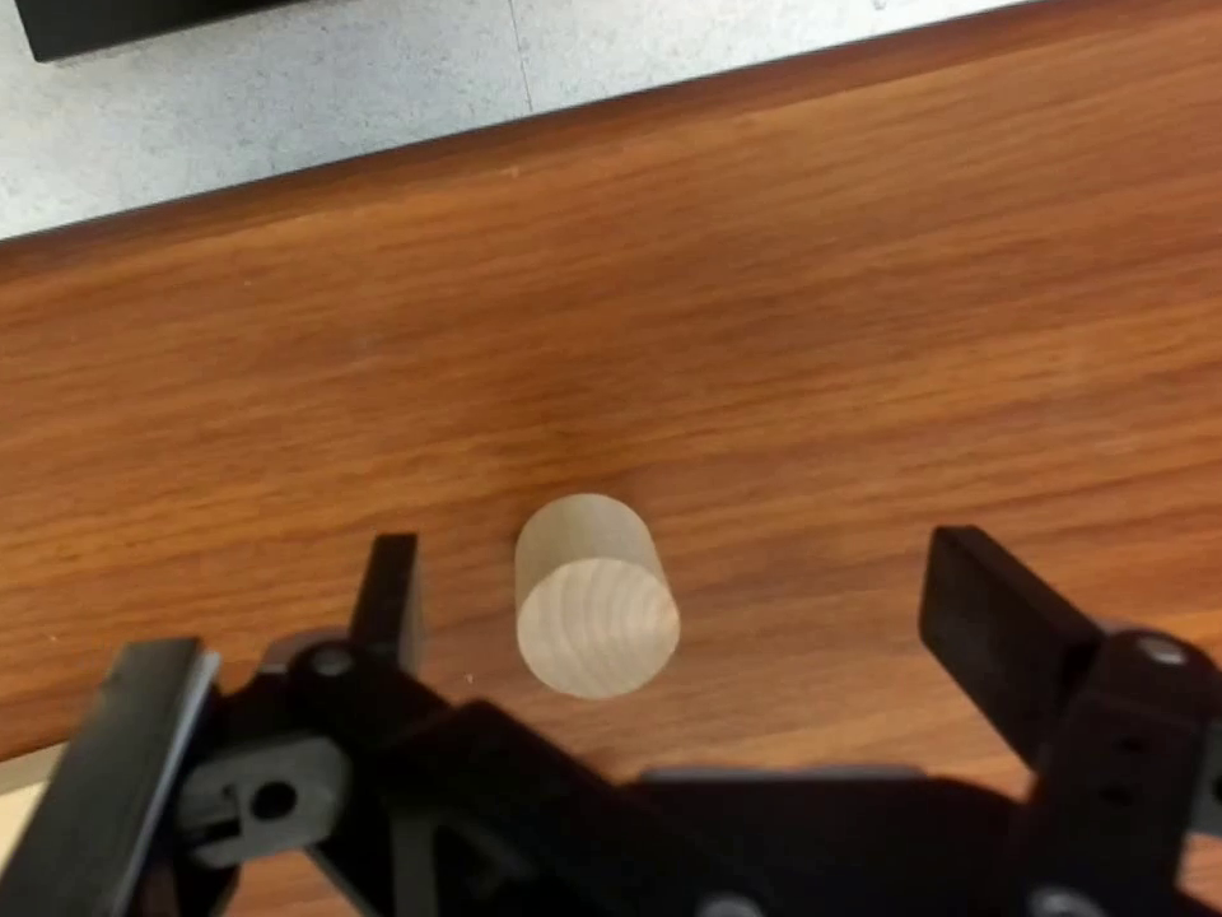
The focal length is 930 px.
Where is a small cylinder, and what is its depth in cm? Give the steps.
Pixel: (597, 605)
Endpoints: (515, 624), (663, 570)
Span in the image = sqrt((663 - 515)**2 + (624 - 570)**2) = 158 px
Actual span ~ 2.7 cm
Distance from the camera = focal length * actual span / span in the image = 930 * 2.7 / 158 = 15.9 cm
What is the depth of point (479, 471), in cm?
18.9
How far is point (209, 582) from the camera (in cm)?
19.7
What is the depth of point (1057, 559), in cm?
19.5
